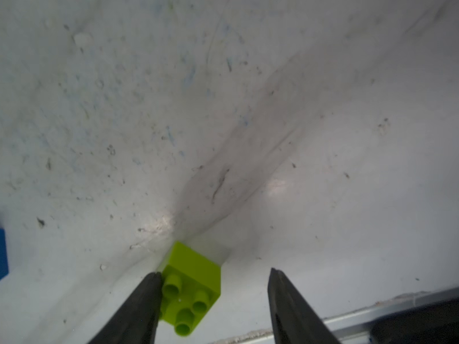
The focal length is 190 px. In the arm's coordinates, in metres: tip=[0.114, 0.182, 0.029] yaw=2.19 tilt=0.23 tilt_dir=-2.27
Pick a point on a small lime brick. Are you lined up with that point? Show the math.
Small lime brick: pixel (191, 275)
Where the gripper would land: (216, 280)
Error right in the image ≈ -0.012 m
Error up in the image ≈ 0.005 m
Image right, in the arm's axes = (cos(yaw), sin(yaw)) = (cos(2.19), sin(2.19)) = (-0.580, 0.814)
Image up, in the arm's axes = (-sin(yaw), cos(yaw)) = (-0.814, -0.580)
Move = error right × image right + error up × image up = -0.012 × (-0.580, 0.814) + 0.005 × (-0.814, -0.580) = (0.003, -0.013) m
Target = tip + move = (0.114, 0.182) + (0.003, -0.013) = (0.117, 0.169) m
Distance to move = √(0.003² + (-0.013)²) = 0.013 m
Lined up (within 0.02 m)? 0.013 < 0.02, so yes
